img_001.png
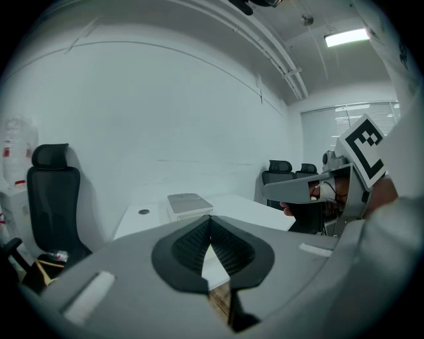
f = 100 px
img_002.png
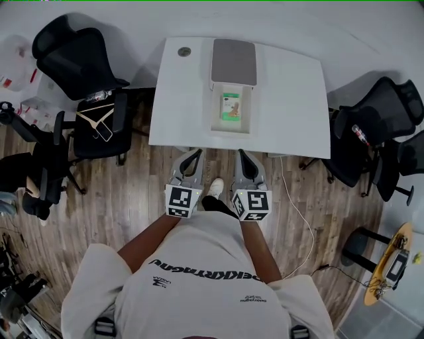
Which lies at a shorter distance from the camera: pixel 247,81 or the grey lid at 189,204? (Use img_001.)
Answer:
The grey lid at 189,204.
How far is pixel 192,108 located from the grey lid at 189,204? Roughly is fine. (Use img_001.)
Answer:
73 centimeters.
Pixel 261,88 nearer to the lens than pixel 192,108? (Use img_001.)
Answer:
No.
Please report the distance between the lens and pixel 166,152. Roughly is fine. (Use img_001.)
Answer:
67 centimeters.
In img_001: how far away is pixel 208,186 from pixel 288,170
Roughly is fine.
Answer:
111 centimeters.
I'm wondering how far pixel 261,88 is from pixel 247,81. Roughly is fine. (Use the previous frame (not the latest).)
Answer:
34 centimeters.
